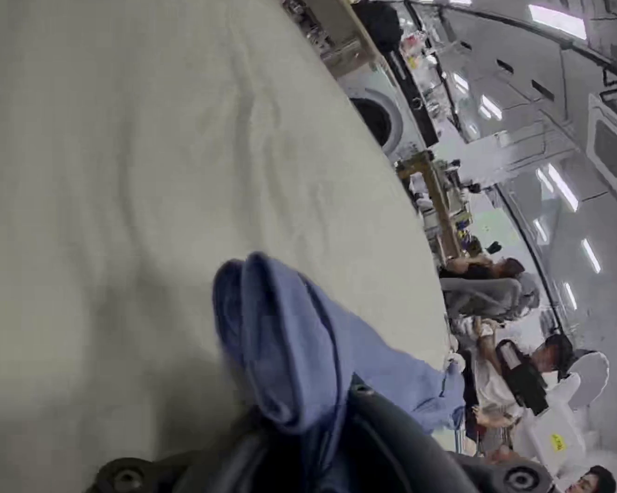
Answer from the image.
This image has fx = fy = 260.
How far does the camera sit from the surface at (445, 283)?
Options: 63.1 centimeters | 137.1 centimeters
137.1 centimeters
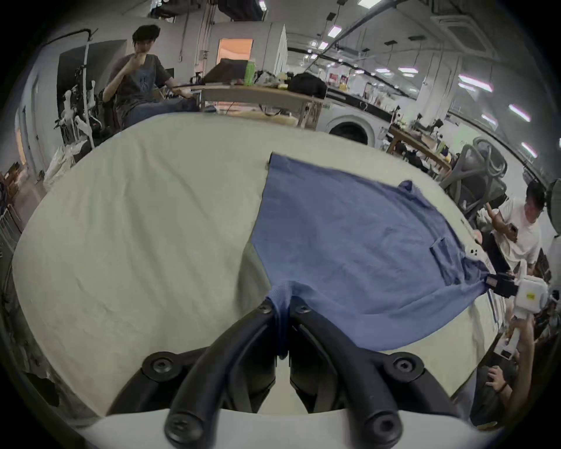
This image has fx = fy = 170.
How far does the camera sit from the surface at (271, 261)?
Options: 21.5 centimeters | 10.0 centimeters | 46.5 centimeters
21.5 centimeters
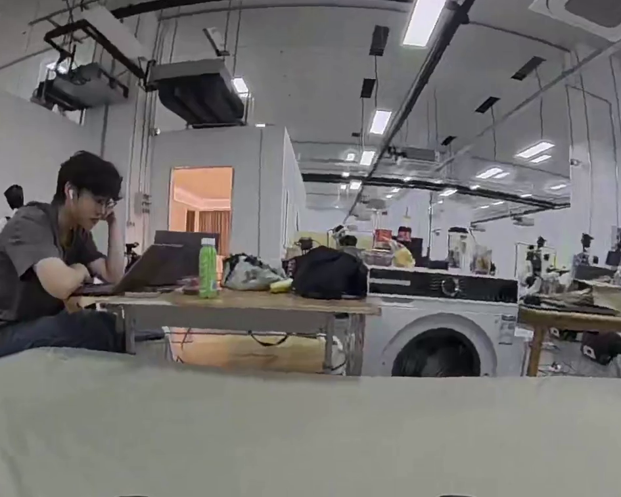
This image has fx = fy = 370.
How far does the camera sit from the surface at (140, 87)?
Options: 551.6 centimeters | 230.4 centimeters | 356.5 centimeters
551.6 centimeters
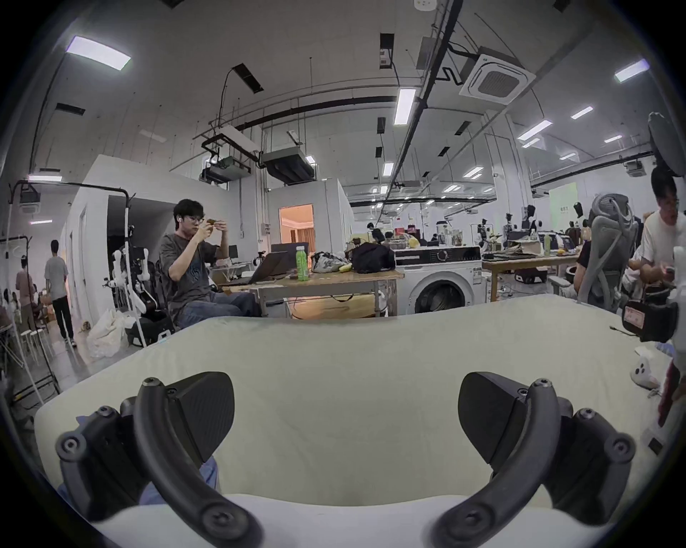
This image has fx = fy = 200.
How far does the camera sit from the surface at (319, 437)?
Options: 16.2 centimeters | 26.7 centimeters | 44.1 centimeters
26.7 centimeters
